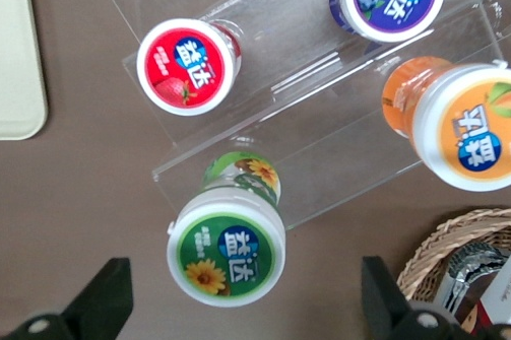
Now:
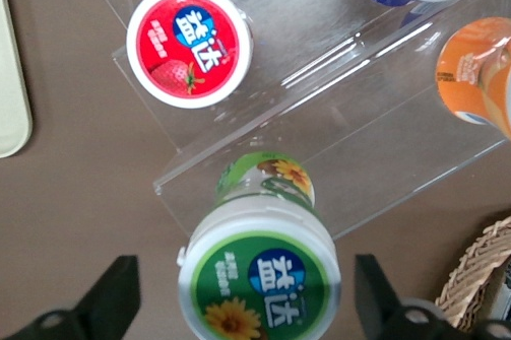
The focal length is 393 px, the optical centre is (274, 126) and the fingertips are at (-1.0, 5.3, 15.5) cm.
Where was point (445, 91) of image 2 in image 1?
[387, 113]
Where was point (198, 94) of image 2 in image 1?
[191, 105]
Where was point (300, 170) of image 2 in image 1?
[269, 168]
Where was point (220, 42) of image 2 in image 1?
[210, 65]
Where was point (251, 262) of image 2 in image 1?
[220, 234]
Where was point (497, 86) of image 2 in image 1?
[409, 118]
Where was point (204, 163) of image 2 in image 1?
[194, 158]
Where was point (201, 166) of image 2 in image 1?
[191, 160]
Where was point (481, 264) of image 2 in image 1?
[430, 255]
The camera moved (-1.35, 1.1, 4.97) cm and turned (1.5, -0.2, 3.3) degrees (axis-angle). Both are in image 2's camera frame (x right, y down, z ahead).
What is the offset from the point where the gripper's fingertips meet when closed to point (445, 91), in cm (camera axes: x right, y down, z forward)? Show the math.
In image 1: (387, 113)
Lens distortion: small
Corrected for the turn = (387, 113) rotated by (-1.5, 0.2, -3.3) degrees = (388, 117)
Parallax in x = 388 - 445 = -57 px
Pixels from centre = 388 - 274 = 114 px
Depth = (focal length * move right - pixels from centre * move ahead) / parallax = (393 * (-1.35) - 114 * 4.97) / (-57) = (-530.55 - 566.58) / (-57) = -1097.13 / (-57) = 19.2 cm
Right of the camera = (x - centre x) * depth / focal length = (445 - 274) * 19.2 / 393 = 8.4 cm
Down from the camera = (y - centre y) * depth / focal length = (91 - 126) * 19.2 / 393 = -1.7 cm
From the fingertips = (right, down, depth) - fingertips = (8.4, -1.7, 19.2) - (-1.0, 5.3, 15.5) = (9.4, -7.0, 3.7) cm
Between the fingers? no
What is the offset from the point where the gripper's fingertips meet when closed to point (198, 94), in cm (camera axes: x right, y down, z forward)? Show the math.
In image 1: (191, 105)
Lens distortion: small
Corrected for the turn = (191, 105) rotated by (-1.5, 0.2, -3.3) degrees = (192, 120)
Parallax in y = 120 - 94 = 26 px
Pixels from centre = 120 - 126 = -6 px
Depth = (focal length * move down - pixels from centre * move ahead) / parallax = (393 * 1.1 - (-6) * 4.97) / 26 = (432.3 - (-29.82)) / 26 = 462.12 / 26 = 17.8 cm
Right of the camera = (x - centre x) * depth / focal length = (198 - 274) * 17.8 / 393 = -3.4 cm
Down from the camera = (y - centre y) * depth / focal length = (94 - 126) * 17.8 / 393 = -1.4 cm
From the fingertips = (right, down, depth) - fingertips = (-3.4, -1.4, 17.8) - (-1.0, 5.3, 15.5) = (-2.4, -6.7, 2.3) cm
Between the fingers? no
